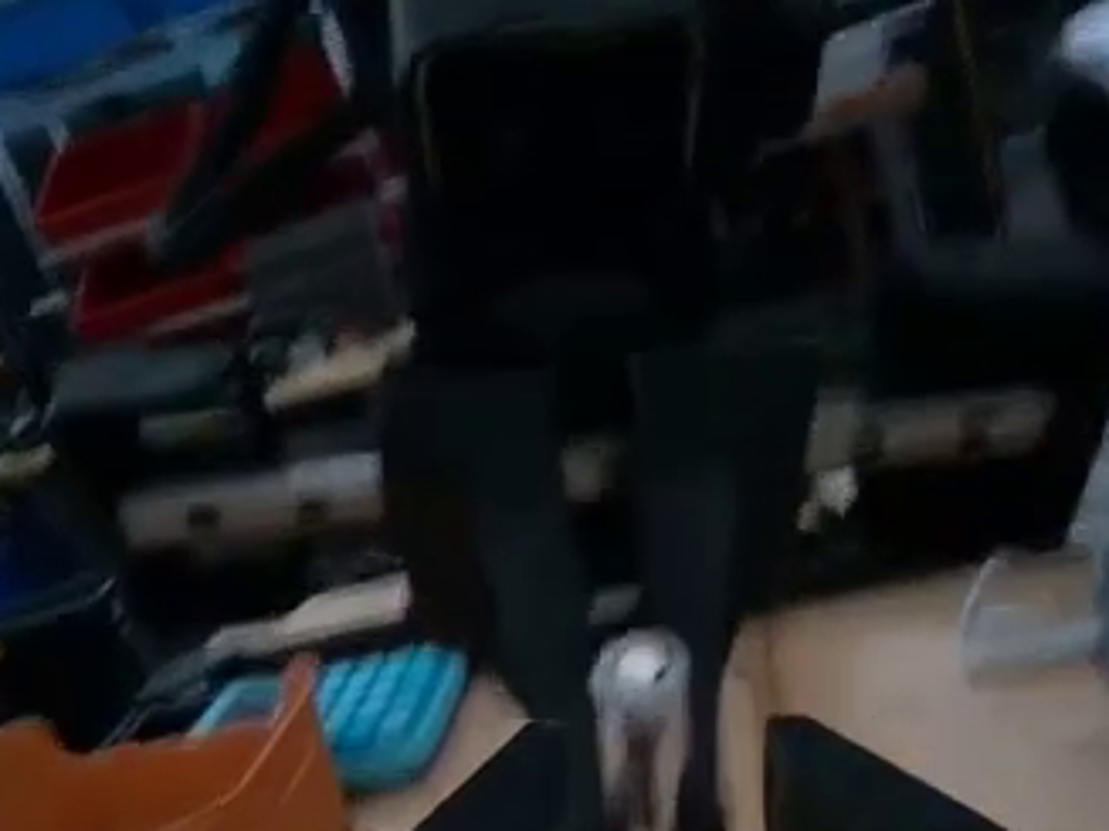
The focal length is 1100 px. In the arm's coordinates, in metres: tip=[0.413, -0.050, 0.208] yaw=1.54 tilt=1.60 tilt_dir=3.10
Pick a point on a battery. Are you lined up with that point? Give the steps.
Battery: pixel (642, 713)
Where the gripper would land, going straight down: below the picture
Offset right in the picture ~ -0.001 m
Offset up in the picture ~ 0.025 m
Picture right, in the arm's axes = (cos(yaw), sin(yaw)) = (cos(1.54), sin(1.54)) = (0.031, 1.000)
Picture up, in the arm's axes = (-sin(yaw), cos(yaw)) = (-1.000, 0.031)
Move = offset right * picture right + offset up * picture up = -0.001 * (0.031, 1.000) + 0.025 * (-1.000, 0.031) = (-0.025, 0.000) m
Goal = tip + move = (0.413, -0.050) + (-0.025, 0.000) = (0.388, -0.050) m
Distance to move = sqrt((-0.025)**2 + 0.000**2) = 0.025 m
Lined up (within 0.02 m)? 0.025 >= 0.02, so no
